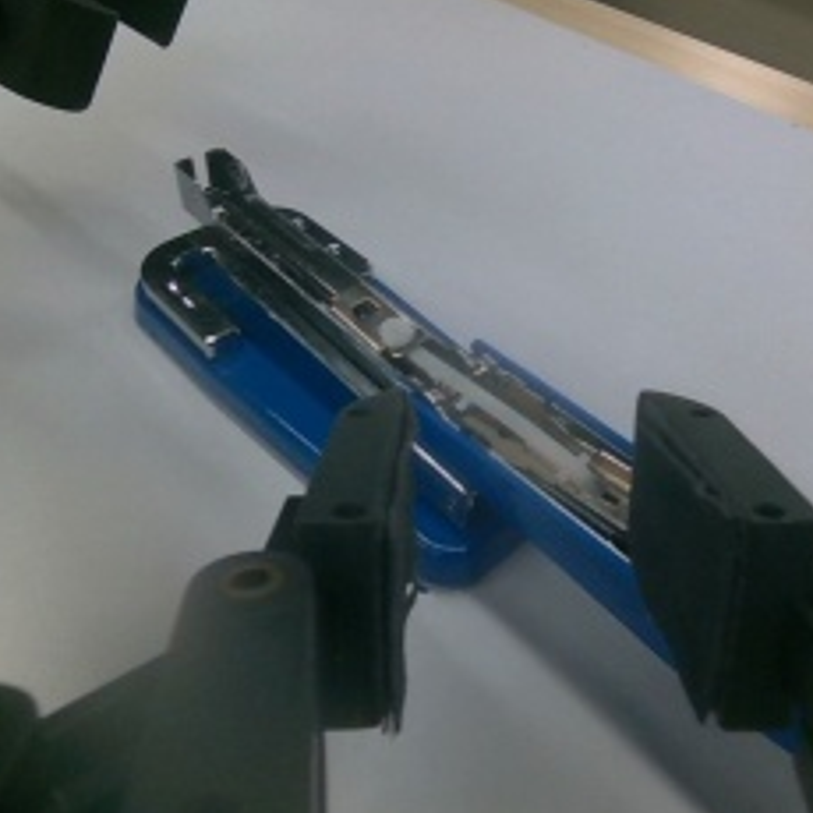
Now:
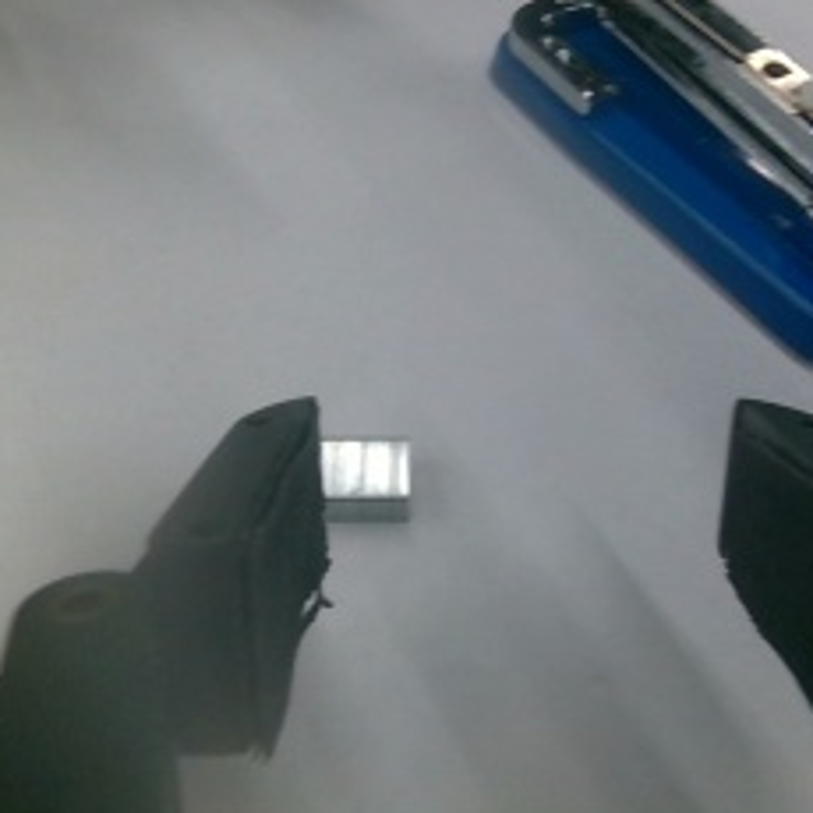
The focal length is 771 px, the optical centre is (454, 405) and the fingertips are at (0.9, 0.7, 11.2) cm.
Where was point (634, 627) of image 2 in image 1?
out of view
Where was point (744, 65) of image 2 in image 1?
[335, 307]
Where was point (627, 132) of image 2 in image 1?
[251, 368]
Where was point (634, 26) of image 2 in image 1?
[245, 268]
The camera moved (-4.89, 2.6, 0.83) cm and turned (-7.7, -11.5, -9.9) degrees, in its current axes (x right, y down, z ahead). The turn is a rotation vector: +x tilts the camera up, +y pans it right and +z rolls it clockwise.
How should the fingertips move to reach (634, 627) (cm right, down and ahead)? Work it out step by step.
In image 1: out of view, so can't triangulate
Depth ≈ 12.5 cm
Right of the camera = (x - centre x) * depth / focal length = (634 - 454) * 12.5 / 771 = 2.9 cm
Down from the camera = (y - centre y) * depth / focal length = (627 - 405) * 12.5 / 771 = 3.6 cm
From the fingertips = (right, down, depth) - fingertips = (2.9, 3.6, 12.5) - (0.9, 0.7, 11.2) = (2.0, 2.9, 1.3) cm
Is that point where the fingertips would close? no
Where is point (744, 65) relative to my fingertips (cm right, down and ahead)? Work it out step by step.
In image 1: (335, 307)
Lens distortion: small
With the camera's turn undone = (335, 307) rotated by (7.7, 11.5, 9.9) degrees = (517, 195)
Parallax in x = 517 - 744 = -227 px
Pixels from centre = 517 - 454 = 63 px
Depth = (focal length * move right - pixels from centre * move ahead) / parallax = (771 * (-4.89) - 63 * 0.83) / (-227) = (-3770.19 - 52.29) / (-227) = -3822.48 / (-227) = 16.8 cm
Right of the camera = (x - centre x) * depth / focal length = (744 - 454) * 16.8 / 771 = 6.3 cm
Down from the camera = (y - centre y) * depth / focal length = (65 - 405) * 16.8 / 771 = -7.4 cm
From the fingertips = (right, down, depth) - fingertips = (6.3, -7.4, 16.8) - (0.9, 0.7, 11.2) = (5.4, -8.1, 5.6) cm
Is that point where the fingertips would close? no
